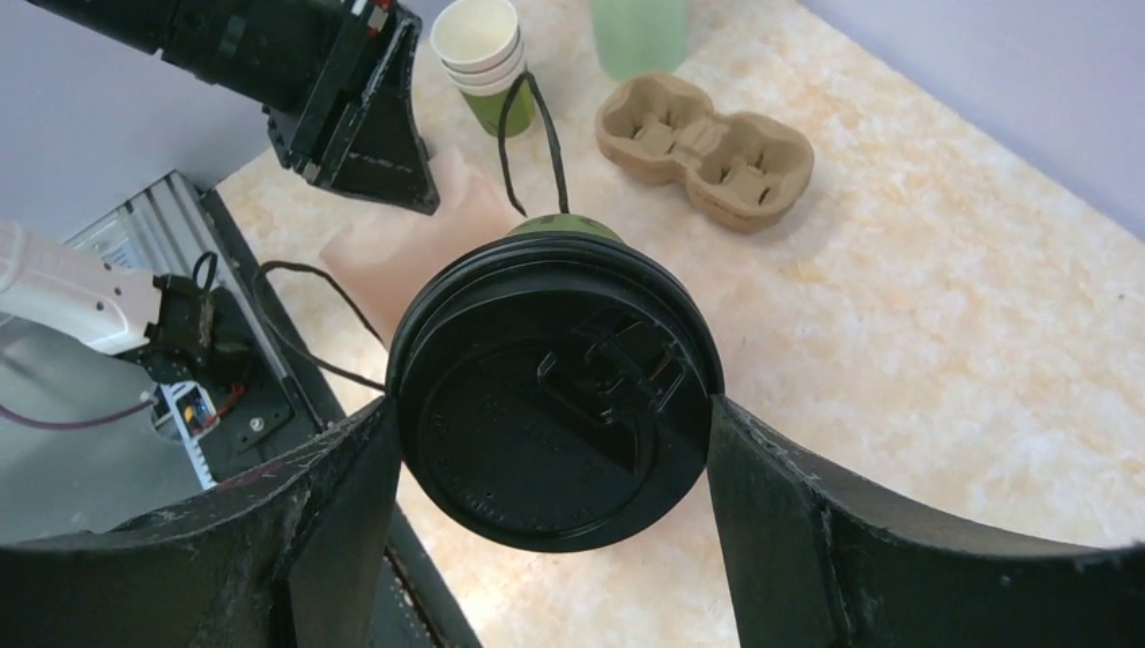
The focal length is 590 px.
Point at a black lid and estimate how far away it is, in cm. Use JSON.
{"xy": [554, 377], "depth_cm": 13.8}
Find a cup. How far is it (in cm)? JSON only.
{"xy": [474, 37], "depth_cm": 58.4}
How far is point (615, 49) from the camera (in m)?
0.657
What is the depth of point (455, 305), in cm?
13.4
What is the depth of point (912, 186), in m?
0.595
